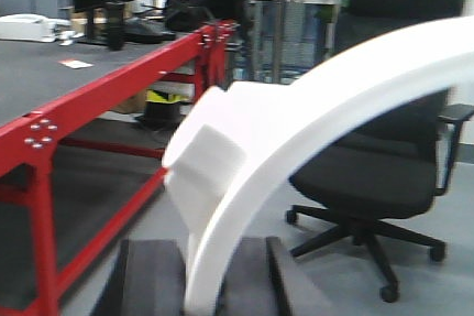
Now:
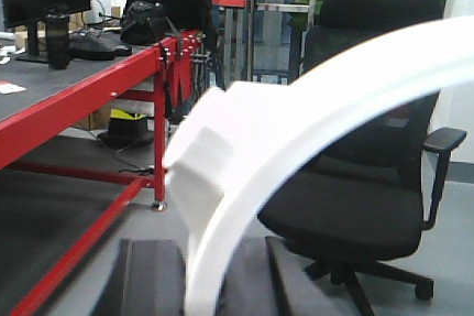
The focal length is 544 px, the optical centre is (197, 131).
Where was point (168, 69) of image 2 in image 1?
[207, 54]
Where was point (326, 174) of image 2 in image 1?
[349, 147]
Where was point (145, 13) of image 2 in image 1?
[187, 3]
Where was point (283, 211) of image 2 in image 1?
[314, 177]
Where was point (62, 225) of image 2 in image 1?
[106, 195]
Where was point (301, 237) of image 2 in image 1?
[329, 201]
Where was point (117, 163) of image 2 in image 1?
[153, 143]
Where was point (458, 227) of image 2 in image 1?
out of view
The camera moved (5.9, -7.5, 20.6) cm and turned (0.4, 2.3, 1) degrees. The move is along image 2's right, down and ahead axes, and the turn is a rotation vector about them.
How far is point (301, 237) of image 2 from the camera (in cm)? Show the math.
Match in image 1: (329, 201)
Lens distortion: small
Corrected for the turn = (329, 201) rotated by (-0.4, -2.3, -1) degrees = (307, 202)
Shift in y = 202 − 237 = -35 px
Pixels from centre = 202 − 131 = 71 px
Depth = (focal length × move down − pixels from centre × move ahead) / shift = (544 × (-7.5) − 71 × 20.6) / (-35) = (-4080 − 1462.6) / (-35) = -5542.6 / (-35) = 158.4 cm
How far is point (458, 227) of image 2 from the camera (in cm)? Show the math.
Match in image 1: out of view, so can't triangulate
Depth ≈ 239.1 cm
